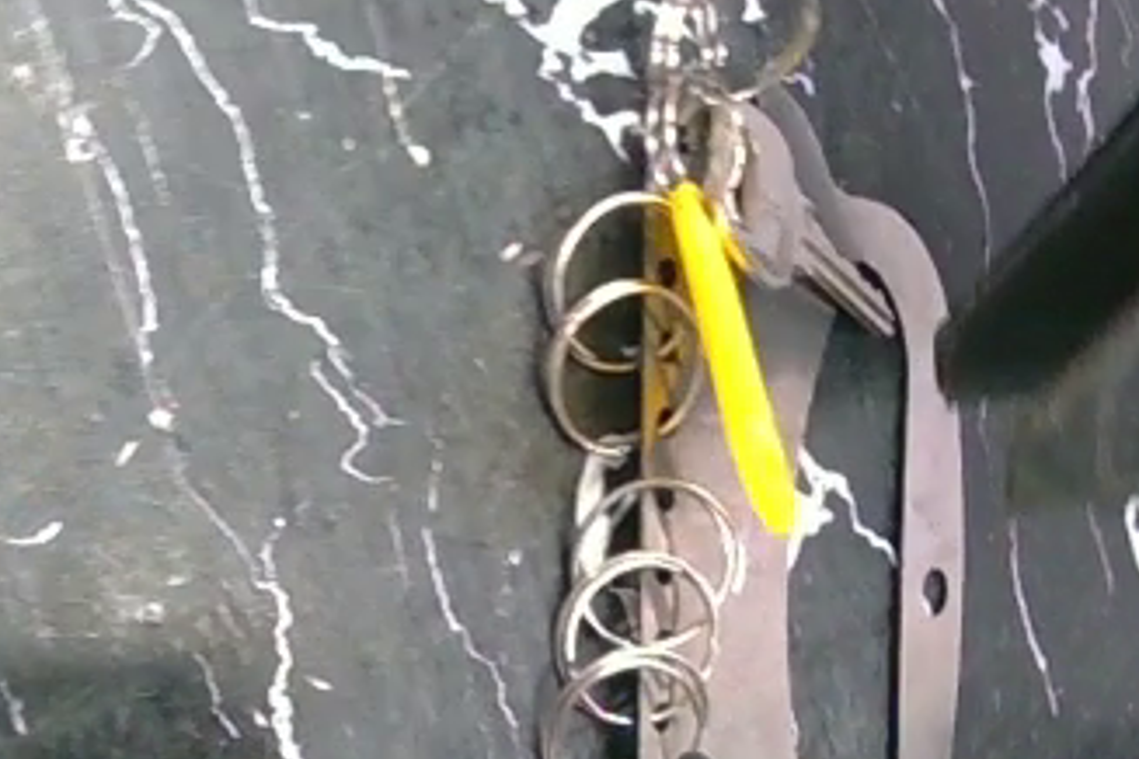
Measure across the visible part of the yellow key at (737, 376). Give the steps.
Physical size ≈ 4.8 cm
Edge pixels: (683, 182), (781, 535)
Size in pixels = √((781 − 683)² + (535 − 182)²) = 366 px
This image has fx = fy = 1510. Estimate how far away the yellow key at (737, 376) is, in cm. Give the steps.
Distance from the camera = focal length × physical size / size in pixels = 1510 × 4.8 / 366 = 19.8 cm
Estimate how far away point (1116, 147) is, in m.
0.220
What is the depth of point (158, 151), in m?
0.160
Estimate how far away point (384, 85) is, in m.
0.178
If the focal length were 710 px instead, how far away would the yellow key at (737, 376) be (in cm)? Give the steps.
Distance from the camera = focal length × physical size / size in pixels = 710 × 4.8 / 366 = 9.3 cm
